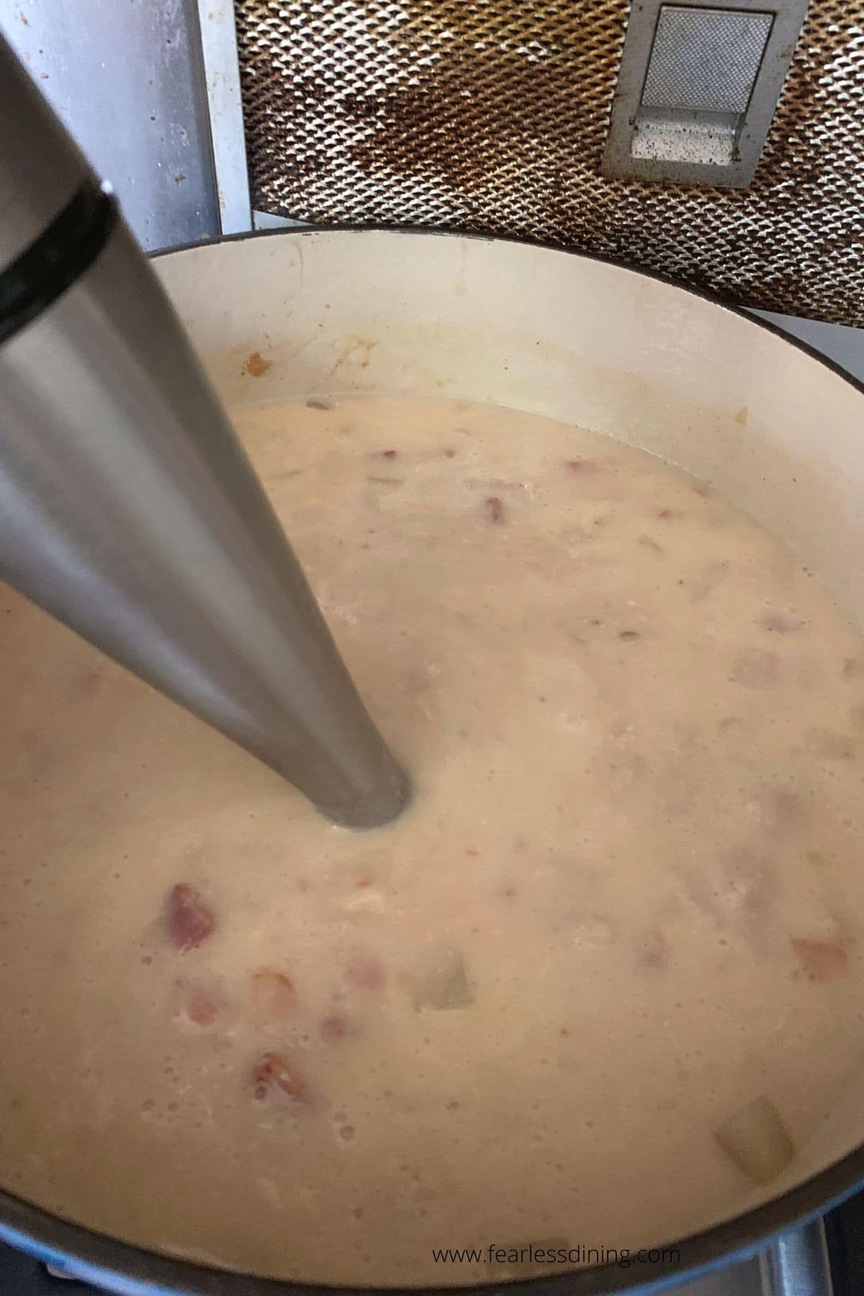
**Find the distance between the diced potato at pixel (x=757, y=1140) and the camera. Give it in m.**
0.345 meters

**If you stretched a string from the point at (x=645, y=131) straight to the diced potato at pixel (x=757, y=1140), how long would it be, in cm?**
24.9 centimeters

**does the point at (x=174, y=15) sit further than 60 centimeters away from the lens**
no

